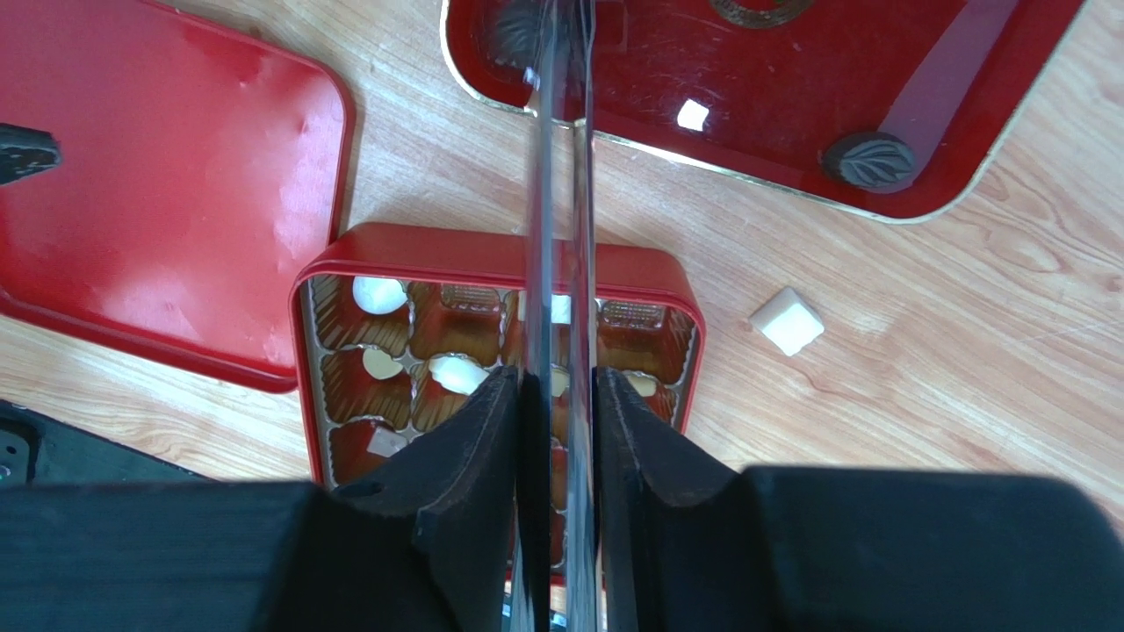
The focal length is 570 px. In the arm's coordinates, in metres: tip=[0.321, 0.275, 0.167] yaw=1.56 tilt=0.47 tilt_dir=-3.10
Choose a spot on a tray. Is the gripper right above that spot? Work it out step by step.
Tray: at (739, 82)
Where the gripper would land: (563, 229)
Error right in the picture: about 0.078 m
Error up in the picture: about 0.068 m
Picture right, in the arm's axes = (cos(yaw), sin(yaw)) = (cos(1.56), sin(1.56)) = (0.011, 1.000)
Picture up, in the arm's axes = (-sin(yaw), cos(yaw)) = (-1.000, 0.011)
Move = error right * picture right + error up * picture up = 0.078 * (0.011, 1.000) + 0.068 * (-1.000, 0.011) = (-0.067, 0.079) m
Goal = tip + move = (0.321, 0.275) + (-0.067, 0.079) = (0.254, 0.354) m
Length of the move = sqrt((-0.067)^2 + 0.079^2) = 0.104 m
Lined up (within 0.02 m)? 0.104 >= 0.02, so no
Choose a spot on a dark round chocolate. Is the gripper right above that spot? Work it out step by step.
Dark round chocolate: at (868, 161)
Where the gripper would land: (563, 229)
Error right in the picture: about 0.134 m
Error up in the picture: about 0.036 m
Picture right, in the arm's axes = (cos(yaw), sin(yaw)) = (cos(1.56), sin(1.56)) = (0.011, 1.000)
Picture up, in the arm's axes = (-sin(yaw), cos(yaw)) = (-1.000, 0.011)
Move = error right * picture right + error up * picture up = 0.134 * (0.011, 1.000) + 0.036 * (-1.000, 0.011) = (-0.035, 0.134) m
Goal = tip + move = (0.321, 0.275) + (-0.035, 0.134) = (0.286, 0.409) m
Length of the move = sqrt((-0.035)^2 + 0.134^2) = 0.138 m
Lined up (within 0.02 m)? 0.138 >= 0.02, so no
